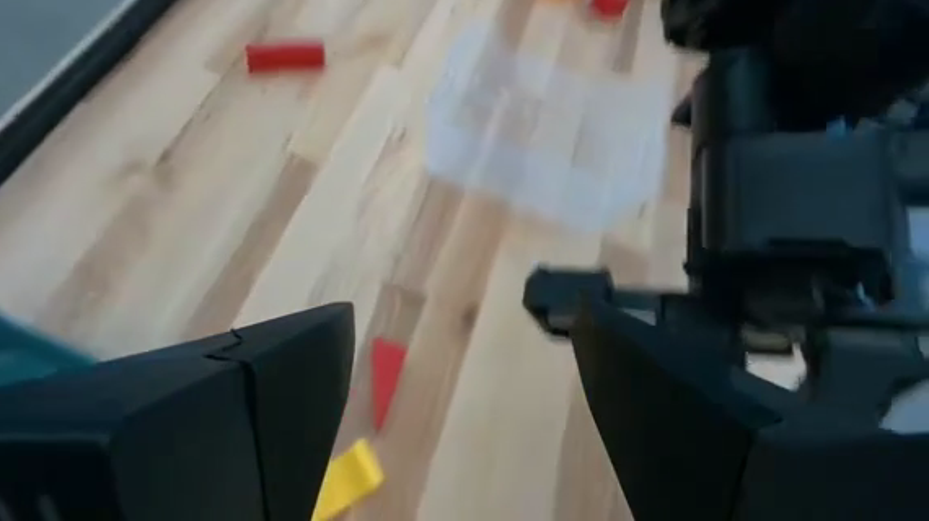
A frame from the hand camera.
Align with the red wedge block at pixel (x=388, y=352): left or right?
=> left
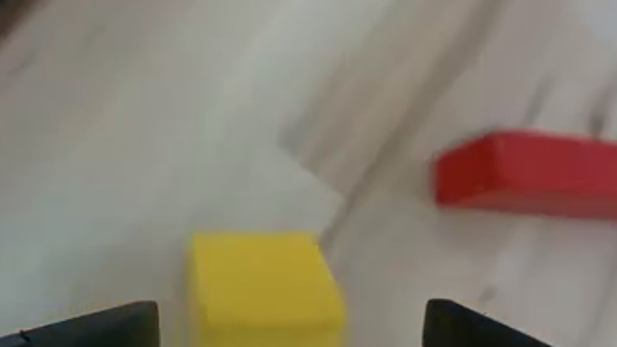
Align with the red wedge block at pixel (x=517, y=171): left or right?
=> right
